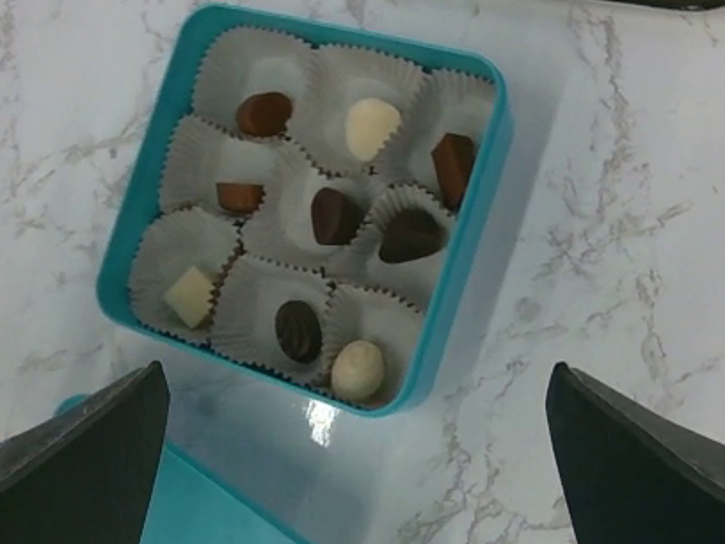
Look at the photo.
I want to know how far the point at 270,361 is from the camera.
396 mm
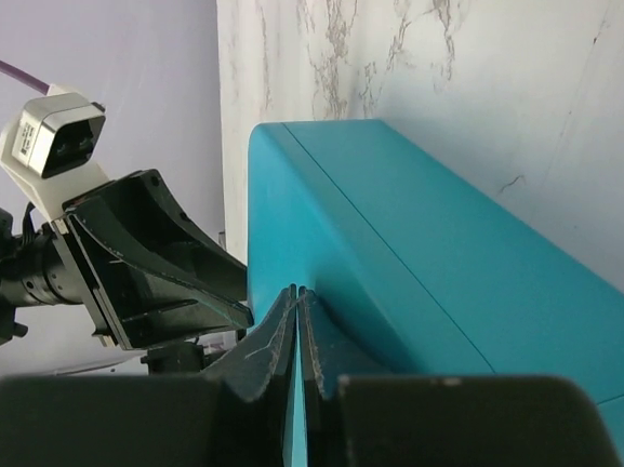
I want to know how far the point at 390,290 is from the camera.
109 mm
